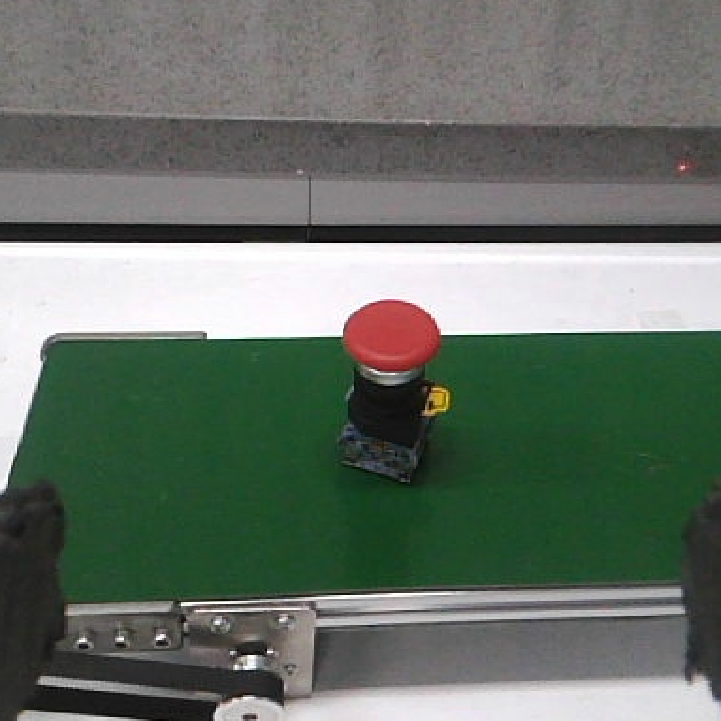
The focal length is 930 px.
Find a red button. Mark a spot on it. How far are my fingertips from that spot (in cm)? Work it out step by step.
Where the fingertips would meet: pixel (378, 603), depth ≈ 11.6 cm
Red button: pixel (390, 336), depth ≈ 36.5 cm
Ahead = object depth − fingertip depth = 36.5 − 11.6 = 24.9 cm
Right of the fingertips ≈ 0.4 cm
Down from the fingertips ≈ -3.5 cm
Distance = √(ahead² + right² + down²) = √(24.9² + 0.4² + (-3.5)²) = 25.1 cm
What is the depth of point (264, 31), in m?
0.67
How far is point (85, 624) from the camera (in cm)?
34.7
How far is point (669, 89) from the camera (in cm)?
63.1
